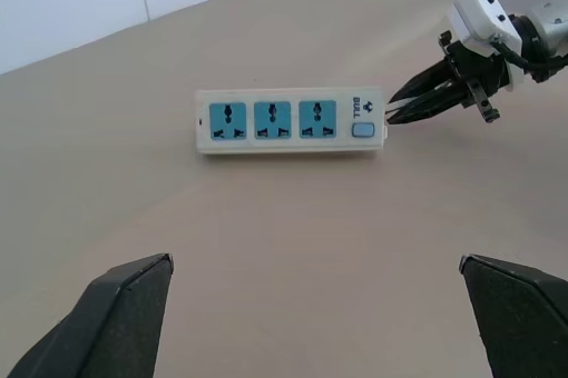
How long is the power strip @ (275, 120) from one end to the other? around 16.4 centimetres
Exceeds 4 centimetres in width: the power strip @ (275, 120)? yep
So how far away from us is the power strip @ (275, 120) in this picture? around 38.4 centimetres
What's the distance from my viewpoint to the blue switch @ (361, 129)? around 38.8 centimetres
